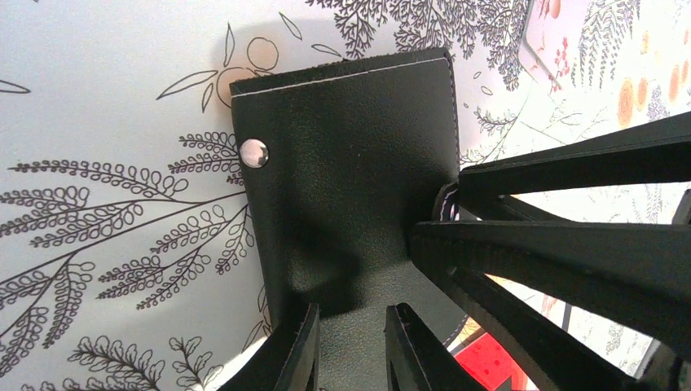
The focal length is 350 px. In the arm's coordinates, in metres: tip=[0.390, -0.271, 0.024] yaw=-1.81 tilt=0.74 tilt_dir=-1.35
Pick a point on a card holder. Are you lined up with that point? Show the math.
Card holder: at (351, 120)
Spot straight below the gripper: (337, 312)
Offset right in the image: about 0.003 m
Offset up in the image: about 0.053 m
Image right, in the arm's axes = (cos(yaw), sin(yaw)) = (cos(-1.81), sin(-1.81)) = (-0.237, -0.972)
Image up, in the arm's axes = (-sin(yaw), cos(yaw)) = (0.972, -0.237)
Move = offset right * image right + offset up * image up = 0.003 * (-0.237, -0.972) + 0.053 * (0.972, -0.237) = (0.051, -0.015) m
Target = tip + move = (0.390, -0.271) + (0.051, -0.015) = (0.441, -0.286) m
Length of the move = sqrt(0.051^2 + (-0.015)^2) = 0.053 m
Lined up (within 0.02 m)? 0.053 >= 0.02, so no
